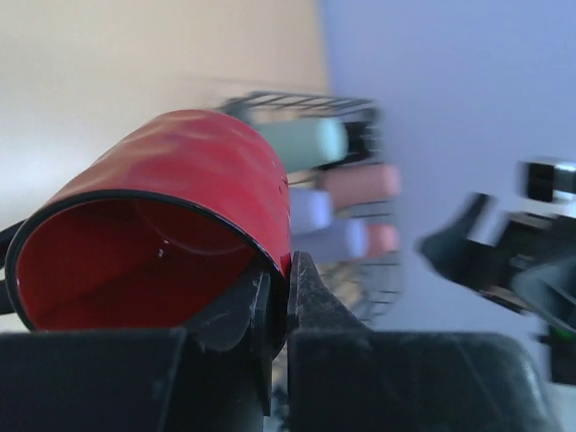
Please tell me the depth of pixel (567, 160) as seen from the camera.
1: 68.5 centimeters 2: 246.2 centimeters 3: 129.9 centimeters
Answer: 1: 68.5 centimeters
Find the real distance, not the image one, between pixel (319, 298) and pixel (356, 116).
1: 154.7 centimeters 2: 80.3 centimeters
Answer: 2: 80.3 centimeters
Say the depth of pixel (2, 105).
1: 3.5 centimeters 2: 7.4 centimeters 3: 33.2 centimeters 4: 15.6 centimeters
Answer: 3: 33.2 centimeters
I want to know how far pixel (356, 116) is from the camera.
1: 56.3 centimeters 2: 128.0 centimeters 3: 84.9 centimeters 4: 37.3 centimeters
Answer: 3: 84.9 centimeters
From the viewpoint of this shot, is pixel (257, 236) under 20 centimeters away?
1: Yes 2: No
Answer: 1: Yes
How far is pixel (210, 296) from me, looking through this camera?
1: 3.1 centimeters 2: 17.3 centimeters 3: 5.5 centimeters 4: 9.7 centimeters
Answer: 2: 17.3 centimeters
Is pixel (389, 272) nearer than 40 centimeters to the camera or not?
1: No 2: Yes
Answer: 1: No
